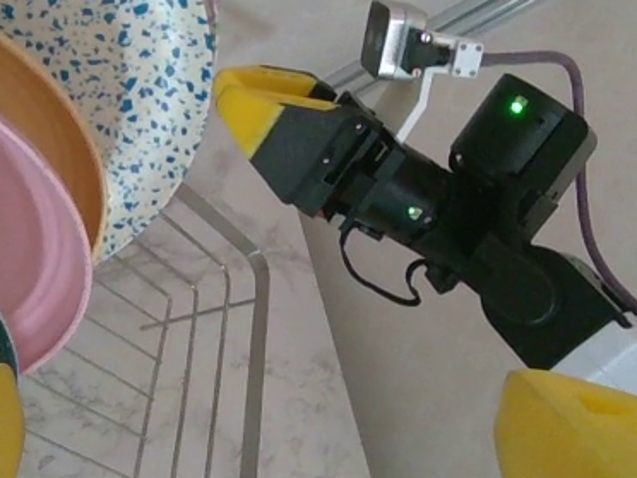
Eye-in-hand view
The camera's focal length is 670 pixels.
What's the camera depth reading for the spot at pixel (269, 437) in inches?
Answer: 24.7
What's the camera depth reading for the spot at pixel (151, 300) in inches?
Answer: 21.8
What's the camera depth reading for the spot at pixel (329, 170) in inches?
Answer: 14.2
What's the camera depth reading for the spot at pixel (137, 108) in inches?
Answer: 13.6
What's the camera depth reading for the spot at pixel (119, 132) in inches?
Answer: 13.7
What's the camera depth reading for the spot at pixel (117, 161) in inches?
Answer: 14.0
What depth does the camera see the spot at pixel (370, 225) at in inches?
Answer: 15.1
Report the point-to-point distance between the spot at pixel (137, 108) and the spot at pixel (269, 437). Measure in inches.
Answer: 15.0
